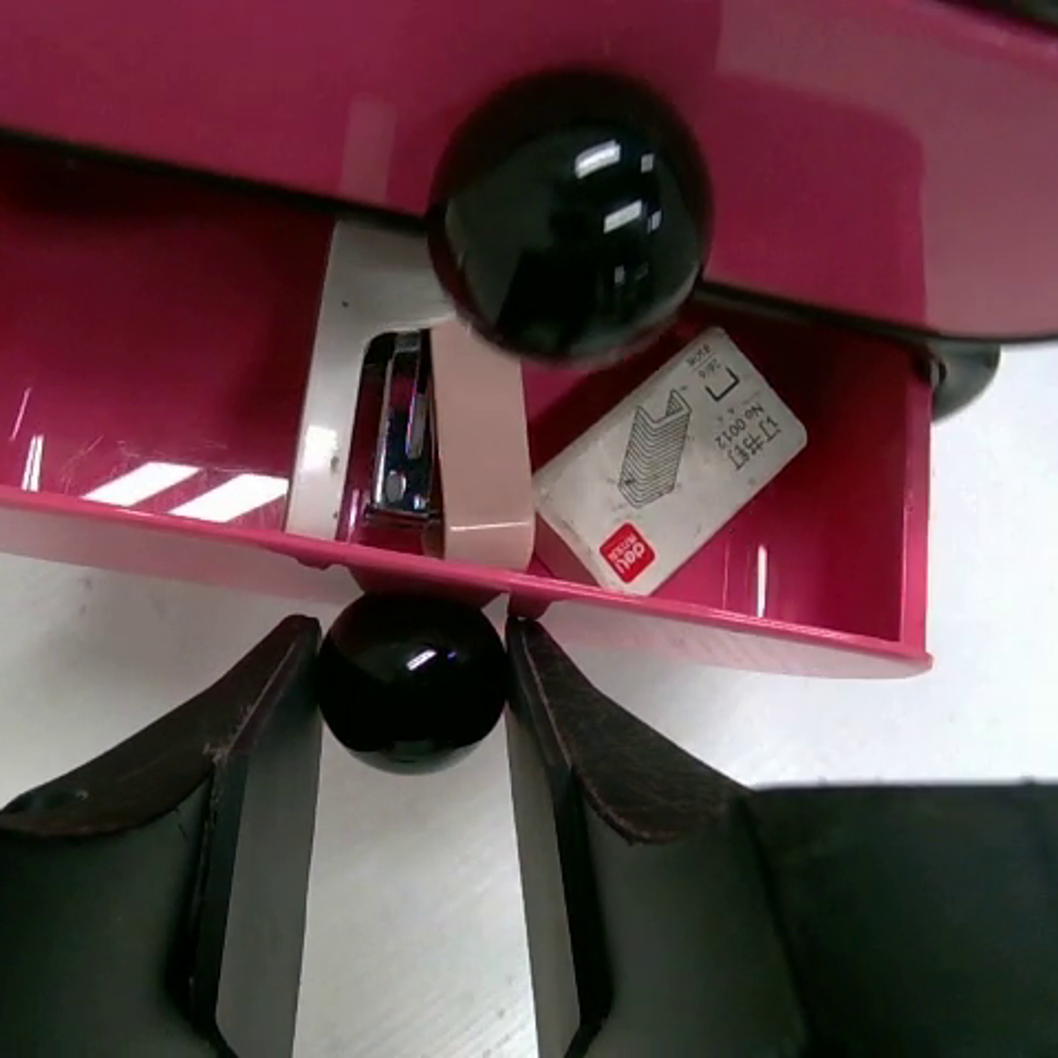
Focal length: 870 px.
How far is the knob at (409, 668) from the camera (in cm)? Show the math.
Real size ≈ 2.6 cm
Edges: (409, 596), (409, 772)
Size in the image = 772 − 596 = 176 px
Distance from the camera = focal length × real size ÷ size in the image = 870 × 2.6 ÷ 176 = 12.9 cm
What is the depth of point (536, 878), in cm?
10.5
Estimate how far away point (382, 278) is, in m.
0.128
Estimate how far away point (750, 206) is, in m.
0.104
